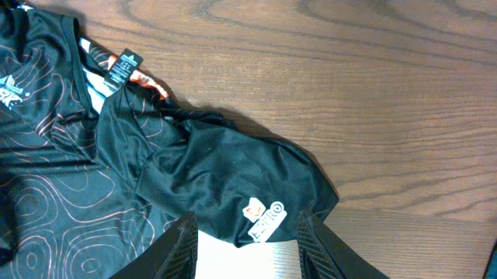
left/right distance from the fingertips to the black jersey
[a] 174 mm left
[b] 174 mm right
[a] 174 mm left

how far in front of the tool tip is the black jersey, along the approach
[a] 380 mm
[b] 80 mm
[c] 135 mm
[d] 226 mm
[d] 226 mm

